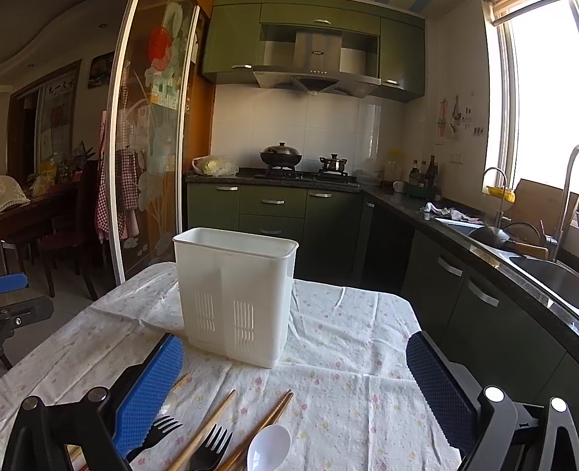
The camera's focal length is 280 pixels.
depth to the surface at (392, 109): 2.23 meters
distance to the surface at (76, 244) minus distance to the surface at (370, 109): -0.78 meters
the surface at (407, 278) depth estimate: 1.06 meters
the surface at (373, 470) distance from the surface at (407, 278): 0.98 meters
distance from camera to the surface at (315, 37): 1.79 meters
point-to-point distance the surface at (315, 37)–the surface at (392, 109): 0.95 meters
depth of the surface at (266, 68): 1.73 meters
